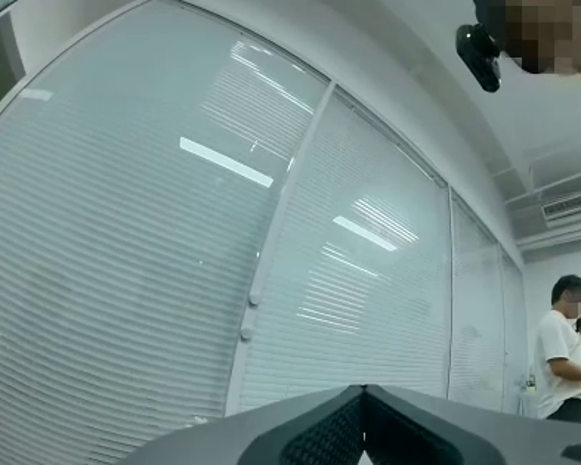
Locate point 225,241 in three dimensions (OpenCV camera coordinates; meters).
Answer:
(-0.192, 0.023, 0.685)

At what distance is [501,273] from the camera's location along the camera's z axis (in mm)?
1481

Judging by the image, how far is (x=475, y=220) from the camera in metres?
1.480

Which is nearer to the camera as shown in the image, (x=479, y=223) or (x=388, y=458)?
(x=388, y=458)

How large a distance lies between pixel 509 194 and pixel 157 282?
3.597 meters

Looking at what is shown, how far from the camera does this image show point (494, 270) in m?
1.399

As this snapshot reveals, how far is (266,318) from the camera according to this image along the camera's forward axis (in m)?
0.648

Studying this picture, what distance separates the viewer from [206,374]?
53.3cm

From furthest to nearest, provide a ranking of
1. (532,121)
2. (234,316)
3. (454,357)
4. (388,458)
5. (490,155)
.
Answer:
(490,155) > (532,121) > (454,357) > (234,316) > (388,458)

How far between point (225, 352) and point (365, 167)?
38.19 inches

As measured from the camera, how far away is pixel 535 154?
1574 millimetres

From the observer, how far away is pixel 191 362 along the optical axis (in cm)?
53.2

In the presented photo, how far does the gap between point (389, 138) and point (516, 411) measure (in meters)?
2.847

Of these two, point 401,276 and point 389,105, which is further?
point 389,105

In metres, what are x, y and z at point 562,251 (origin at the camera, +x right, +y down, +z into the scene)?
(3.498, 0.024, 1.557)

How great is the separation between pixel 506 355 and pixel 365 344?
5.656 feet

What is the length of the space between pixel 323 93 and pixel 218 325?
1146 millimetres

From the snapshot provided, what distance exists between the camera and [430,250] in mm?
1069

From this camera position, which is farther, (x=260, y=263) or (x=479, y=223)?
(x=479, y=223)

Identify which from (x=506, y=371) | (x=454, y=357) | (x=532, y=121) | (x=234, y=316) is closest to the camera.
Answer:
(x=234, y=316)

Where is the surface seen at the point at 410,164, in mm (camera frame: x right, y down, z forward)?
(705, -453, 1251)

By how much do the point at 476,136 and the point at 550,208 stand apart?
128.0cm

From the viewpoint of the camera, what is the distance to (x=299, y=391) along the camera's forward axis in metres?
0.593
